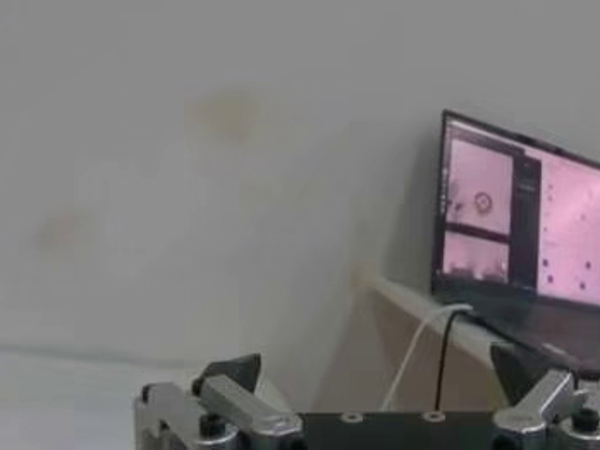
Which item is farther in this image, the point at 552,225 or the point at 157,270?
the point at 552,225

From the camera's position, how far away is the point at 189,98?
0.702 metres

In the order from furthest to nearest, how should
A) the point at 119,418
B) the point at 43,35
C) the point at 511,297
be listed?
1. the point at 511,297
2. the point at 43,35
3. the point at 119,418

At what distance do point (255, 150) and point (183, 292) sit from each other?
0.659 feet

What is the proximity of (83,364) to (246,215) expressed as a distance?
10.11 inches

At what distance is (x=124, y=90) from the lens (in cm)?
67.8

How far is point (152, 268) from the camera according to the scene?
70.7 centimetres

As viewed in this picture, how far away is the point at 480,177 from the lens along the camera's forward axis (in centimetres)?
78.2

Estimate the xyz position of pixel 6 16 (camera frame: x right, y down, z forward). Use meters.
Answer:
(-0.312, -0.223, 0.634)

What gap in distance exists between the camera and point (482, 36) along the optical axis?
81.9 centimetres

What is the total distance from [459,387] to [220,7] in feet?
1.715

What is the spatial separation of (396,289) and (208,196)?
0.881 feet

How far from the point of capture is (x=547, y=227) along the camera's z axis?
81.3cm

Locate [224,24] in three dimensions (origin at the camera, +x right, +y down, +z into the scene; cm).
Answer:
(-9.1, -24.5, 70.6)

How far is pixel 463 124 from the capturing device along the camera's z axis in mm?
789

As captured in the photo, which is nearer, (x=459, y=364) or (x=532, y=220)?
(x=459, y=364)

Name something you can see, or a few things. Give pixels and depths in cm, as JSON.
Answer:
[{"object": "laptop", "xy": [530, 229], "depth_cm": 79.9}]

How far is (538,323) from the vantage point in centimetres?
63.8
